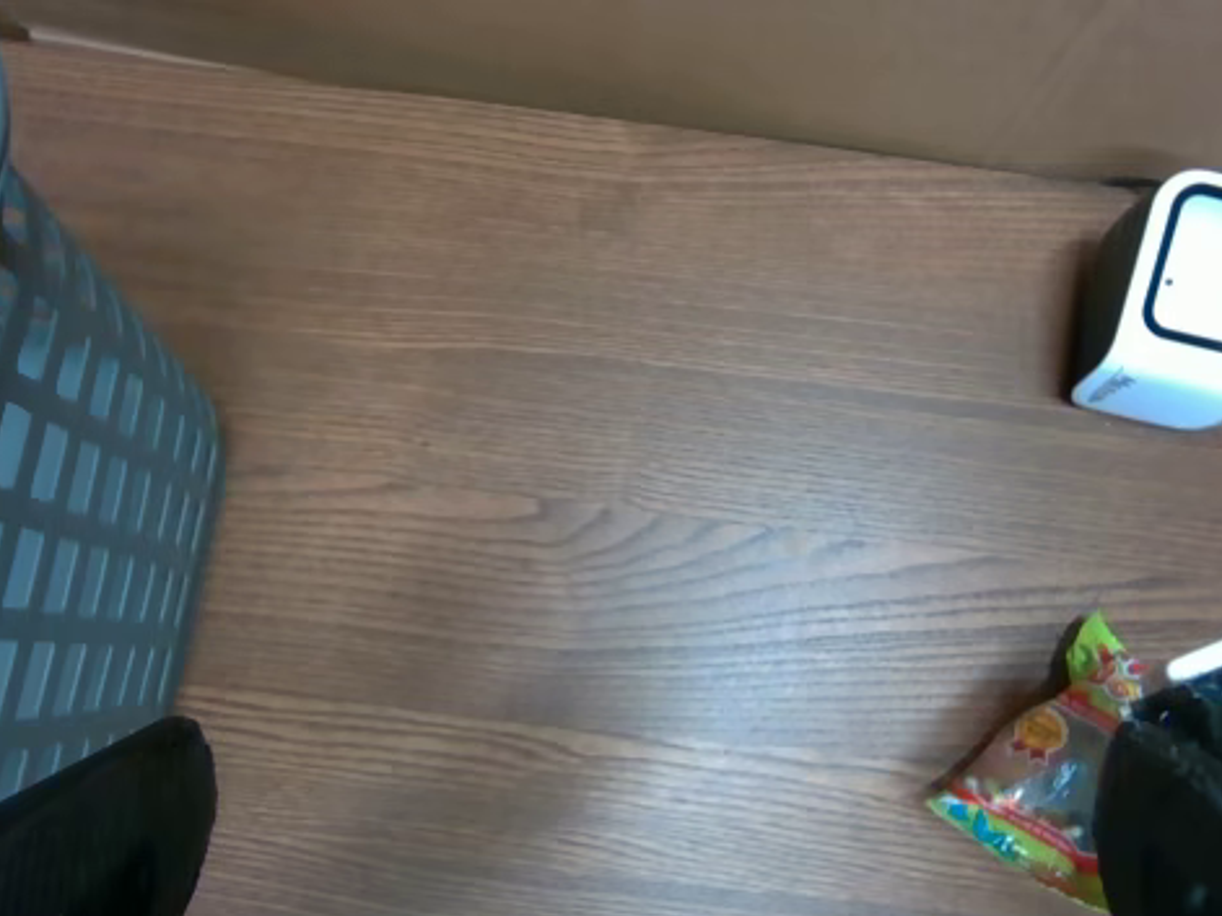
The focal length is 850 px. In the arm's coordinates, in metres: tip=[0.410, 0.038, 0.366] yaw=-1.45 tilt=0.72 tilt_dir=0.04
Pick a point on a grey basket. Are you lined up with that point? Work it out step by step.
Grey basket: pixel (14, 432)
Where the gripper would land if lowered vertically: (590, 711)
Error right in the image ~ -0.195 m
Error up in the image ~ 0.088 m
Image right, in the arm's axes = (cos(yaw), sin(yaw)) = (cos(-1.45), sin(-1.45)) = (0.121, -0.993)
Image up, in the arm's axes = (-sin(yaw), cos(yaw)) = (0.993, 0.121)
Move = error right * image right + error up * image up = -0.195 * (0.121, -0.993) + 0.088 * (0.993, 0.121) = (0.064, 0.204) m
Target = tip + move = (0.410, 0.038) + (0.064, 0.204) = (0.474, 0.242) m
Length of the move = sqrt(0.064**2 + 0.204**2) = 0.214 m
Lined up (within 0.02 m)? 0.214 >= 0.02, so no
